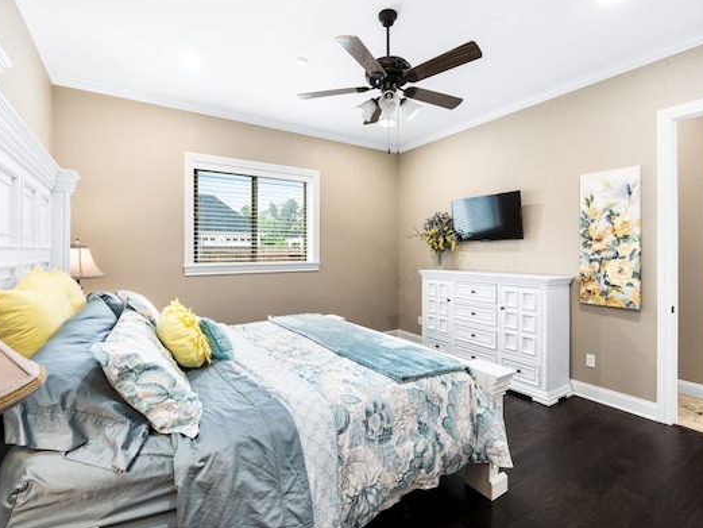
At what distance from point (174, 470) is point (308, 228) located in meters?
3.75

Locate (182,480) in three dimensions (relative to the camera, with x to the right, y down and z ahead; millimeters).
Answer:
(-531, 680, 1157)

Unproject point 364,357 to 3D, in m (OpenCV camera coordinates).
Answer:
(0.08, 0.53, 2.08)

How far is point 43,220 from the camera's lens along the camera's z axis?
2.42 meters

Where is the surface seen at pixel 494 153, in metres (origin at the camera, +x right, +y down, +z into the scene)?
(1.62, -1.25, 4.08)

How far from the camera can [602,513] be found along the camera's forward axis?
6.17ft

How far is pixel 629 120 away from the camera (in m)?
3.01

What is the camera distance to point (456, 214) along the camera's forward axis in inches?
174

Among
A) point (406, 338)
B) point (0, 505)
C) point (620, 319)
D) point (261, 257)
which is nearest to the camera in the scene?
point (0, 505)

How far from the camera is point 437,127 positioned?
455 centimetres

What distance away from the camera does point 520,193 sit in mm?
3797

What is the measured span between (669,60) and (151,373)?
157 inches

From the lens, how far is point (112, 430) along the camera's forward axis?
116 centimetres

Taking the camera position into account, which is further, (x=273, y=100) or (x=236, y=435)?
(x=273, y=100)

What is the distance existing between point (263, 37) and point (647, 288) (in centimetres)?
358

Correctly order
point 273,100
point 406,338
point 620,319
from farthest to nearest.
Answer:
point 406,338
point 273,100
point 620,319

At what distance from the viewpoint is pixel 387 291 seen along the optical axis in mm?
5329

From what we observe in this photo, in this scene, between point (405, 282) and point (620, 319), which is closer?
point (620, 319)

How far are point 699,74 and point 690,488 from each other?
2.78m

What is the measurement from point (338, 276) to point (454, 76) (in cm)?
271

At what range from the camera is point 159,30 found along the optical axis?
2.56 meters

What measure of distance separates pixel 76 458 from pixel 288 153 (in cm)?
386

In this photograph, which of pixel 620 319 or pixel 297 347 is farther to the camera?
pixel 620 319
